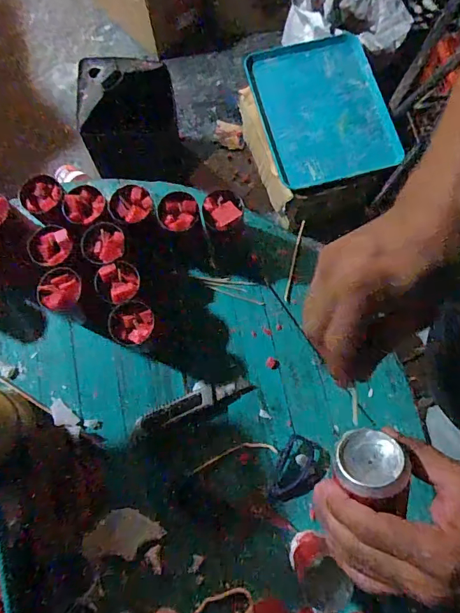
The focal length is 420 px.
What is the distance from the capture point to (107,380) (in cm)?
57.4

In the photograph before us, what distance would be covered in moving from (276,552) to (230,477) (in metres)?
0.10

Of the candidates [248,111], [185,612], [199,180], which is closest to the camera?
[185,612]

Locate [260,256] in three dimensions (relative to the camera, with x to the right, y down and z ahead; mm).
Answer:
(45, -73, 611)

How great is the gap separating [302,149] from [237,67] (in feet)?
1.81

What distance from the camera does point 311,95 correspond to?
120.4 centimetres

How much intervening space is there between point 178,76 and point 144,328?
4.227ft

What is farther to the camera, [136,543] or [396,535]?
[136,543]

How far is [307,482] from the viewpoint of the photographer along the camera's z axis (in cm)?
53.5

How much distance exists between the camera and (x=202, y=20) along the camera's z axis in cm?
159.2

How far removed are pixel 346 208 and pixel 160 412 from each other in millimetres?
874

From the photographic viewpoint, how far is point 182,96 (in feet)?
4.85

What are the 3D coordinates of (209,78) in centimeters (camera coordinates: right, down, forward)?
(-7.1, -80.6, 148.6)

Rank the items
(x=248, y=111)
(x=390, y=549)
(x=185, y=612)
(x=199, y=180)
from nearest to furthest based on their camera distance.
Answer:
(x=390, y=549) → (x=185, y=612) → (x=248, y=111) → (x=199, y=180)

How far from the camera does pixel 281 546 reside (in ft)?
1.71

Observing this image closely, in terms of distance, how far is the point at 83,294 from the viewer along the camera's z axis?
1.652ft

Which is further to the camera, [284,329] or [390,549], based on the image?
[284,329]

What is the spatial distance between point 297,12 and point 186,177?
23.97 inches

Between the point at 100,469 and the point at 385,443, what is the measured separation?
0.39m

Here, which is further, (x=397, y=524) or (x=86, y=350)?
(x=86, y=350)

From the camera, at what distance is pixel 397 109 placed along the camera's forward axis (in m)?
1.15

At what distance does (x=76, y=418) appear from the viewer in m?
0.55

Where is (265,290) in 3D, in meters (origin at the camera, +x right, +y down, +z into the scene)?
(0.051, -0.023, 0.600)
